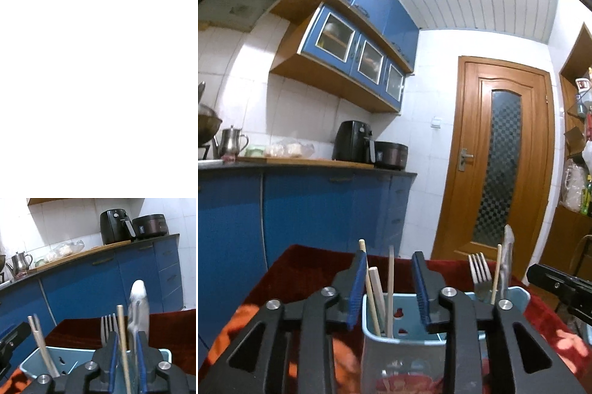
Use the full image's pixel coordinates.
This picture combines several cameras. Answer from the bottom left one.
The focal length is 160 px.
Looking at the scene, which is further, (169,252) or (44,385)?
(169,252)

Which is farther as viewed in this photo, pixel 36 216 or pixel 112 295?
pixel 36 216

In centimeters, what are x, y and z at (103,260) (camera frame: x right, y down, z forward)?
(2.5, -19.8, 85.5)

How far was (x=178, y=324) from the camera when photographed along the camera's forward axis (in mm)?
342

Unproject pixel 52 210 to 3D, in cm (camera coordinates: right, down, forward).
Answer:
(-41.1, -69.9, 112.0)

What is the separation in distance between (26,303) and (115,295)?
0.524 m

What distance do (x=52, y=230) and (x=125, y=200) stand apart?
0.911m

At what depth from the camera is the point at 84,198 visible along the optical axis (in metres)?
1.251

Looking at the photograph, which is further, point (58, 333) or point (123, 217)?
point (123, 217)

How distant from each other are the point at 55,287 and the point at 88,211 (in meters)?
0.938

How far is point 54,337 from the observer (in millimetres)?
466

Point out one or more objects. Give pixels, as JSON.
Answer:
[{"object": "chopstick", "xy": [124, 349]}, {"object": "fork", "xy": [107, 330]}, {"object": "knife", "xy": [138, 311]}]

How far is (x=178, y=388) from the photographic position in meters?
0.056

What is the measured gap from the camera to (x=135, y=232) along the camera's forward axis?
128.6 centimetres

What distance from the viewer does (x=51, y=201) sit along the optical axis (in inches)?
43.34

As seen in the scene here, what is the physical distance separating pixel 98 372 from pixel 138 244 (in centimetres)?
103.5

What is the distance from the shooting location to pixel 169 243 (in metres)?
1.214

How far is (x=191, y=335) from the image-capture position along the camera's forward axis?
11.35 inches
